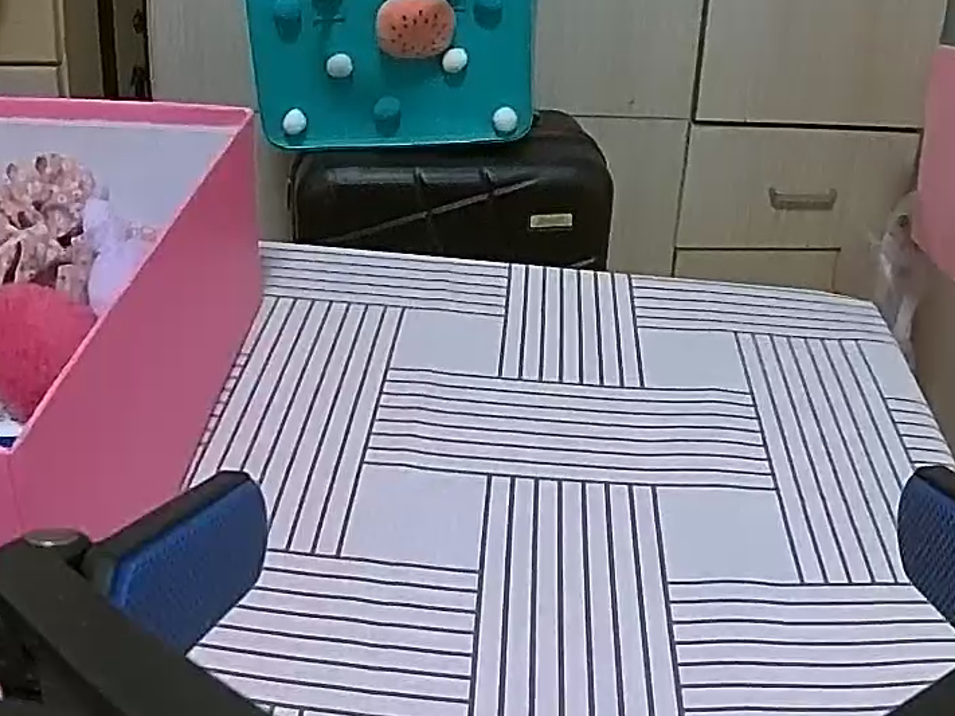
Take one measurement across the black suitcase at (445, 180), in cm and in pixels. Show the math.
True span ≈ 34.2 cm
Edge pixels: (291, 169), (613, 193)
Apparent span = √((613 − 291)² + (193 − 169)²) = 323 px
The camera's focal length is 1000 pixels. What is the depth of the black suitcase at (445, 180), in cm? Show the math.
Depth = focal length × true span ÷ apparent span = 1000 × 34.2 ÷ 323 = 105.9 cm
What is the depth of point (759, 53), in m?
1.243
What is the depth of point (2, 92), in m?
1.220
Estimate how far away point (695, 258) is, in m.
1.369
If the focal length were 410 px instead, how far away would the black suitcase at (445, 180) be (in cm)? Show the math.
Depth = focal length × true span ÷ apparent span = 410 × 34.2 ÷ 323 = 43.4 cm
